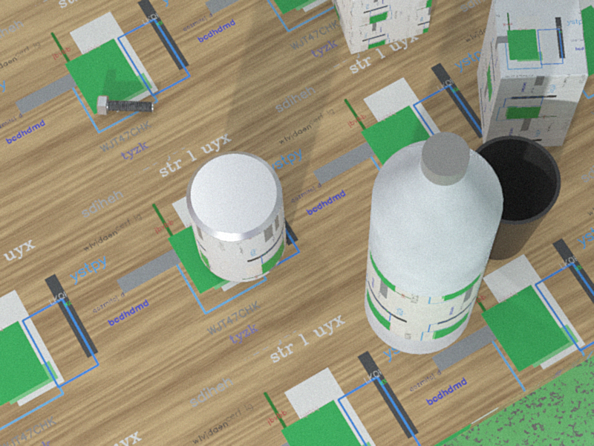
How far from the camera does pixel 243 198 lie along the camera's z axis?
1111 millimetres

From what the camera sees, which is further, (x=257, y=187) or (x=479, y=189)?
(x=257, y=187)

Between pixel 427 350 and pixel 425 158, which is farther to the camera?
pixel 427 350

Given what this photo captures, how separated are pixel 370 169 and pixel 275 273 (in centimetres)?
12.2

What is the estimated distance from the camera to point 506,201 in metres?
1.211

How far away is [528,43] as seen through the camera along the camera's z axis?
1.121m

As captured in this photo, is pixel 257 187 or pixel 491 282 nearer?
pixel 257 187

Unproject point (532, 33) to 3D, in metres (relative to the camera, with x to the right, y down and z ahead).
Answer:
(0.182, -0.146, 1.124)

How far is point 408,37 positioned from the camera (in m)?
1.278

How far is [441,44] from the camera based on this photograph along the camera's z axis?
127.5 centimetres

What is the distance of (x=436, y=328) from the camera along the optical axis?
1.113 metres

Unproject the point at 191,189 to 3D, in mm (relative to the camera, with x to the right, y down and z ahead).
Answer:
(-81, -26, 1115)

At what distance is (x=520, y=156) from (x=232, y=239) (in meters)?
0.237

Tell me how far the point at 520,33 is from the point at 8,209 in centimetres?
45.2

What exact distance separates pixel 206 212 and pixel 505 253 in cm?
25.3

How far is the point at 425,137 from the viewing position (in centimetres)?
124.5

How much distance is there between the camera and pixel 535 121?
1.189 m
